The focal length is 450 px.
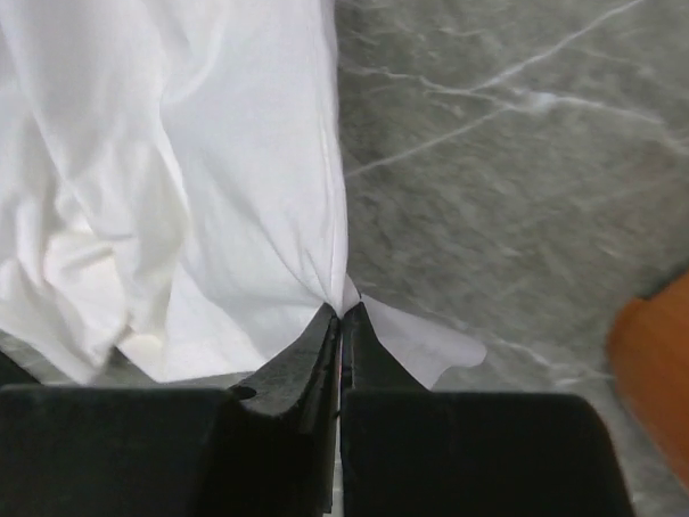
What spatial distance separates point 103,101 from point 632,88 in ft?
1.128

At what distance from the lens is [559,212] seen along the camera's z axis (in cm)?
30.8

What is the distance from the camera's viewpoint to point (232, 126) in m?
0.255

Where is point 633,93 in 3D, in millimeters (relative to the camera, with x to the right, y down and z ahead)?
(188, -107, 281)

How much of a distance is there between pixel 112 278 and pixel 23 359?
0.391ft

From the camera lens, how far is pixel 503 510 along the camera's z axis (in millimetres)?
28

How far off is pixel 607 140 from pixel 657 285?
11.8 cm

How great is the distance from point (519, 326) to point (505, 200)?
0.325ft

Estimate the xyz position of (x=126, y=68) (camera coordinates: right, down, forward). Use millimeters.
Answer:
(-135, -118, 280)

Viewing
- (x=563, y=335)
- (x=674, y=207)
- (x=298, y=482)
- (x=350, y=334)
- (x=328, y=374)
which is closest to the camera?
(x=298, y=482)

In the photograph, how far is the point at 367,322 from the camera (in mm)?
120

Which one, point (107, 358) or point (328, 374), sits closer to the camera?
point (328, 374)

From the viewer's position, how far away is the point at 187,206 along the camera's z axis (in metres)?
0.305

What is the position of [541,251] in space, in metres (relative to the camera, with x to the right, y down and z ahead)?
(0.142, -0.005, 0.318)

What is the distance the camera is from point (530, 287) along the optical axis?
32.7 centimetres

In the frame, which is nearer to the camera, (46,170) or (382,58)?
(382,58)

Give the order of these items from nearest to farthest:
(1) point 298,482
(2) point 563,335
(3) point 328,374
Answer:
(1) point 298,482 → (3) point 328,374 → (2) point 563,335

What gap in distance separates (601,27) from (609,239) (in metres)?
0.140

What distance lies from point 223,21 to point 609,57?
23.5cm

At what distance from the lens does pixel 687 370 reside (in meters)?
0.246

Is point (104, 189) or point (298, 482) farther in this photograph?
point (104, 189)

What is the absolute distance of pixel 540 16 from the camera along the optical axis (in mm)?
270

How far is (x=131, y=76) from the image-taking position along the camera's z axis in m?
0.281
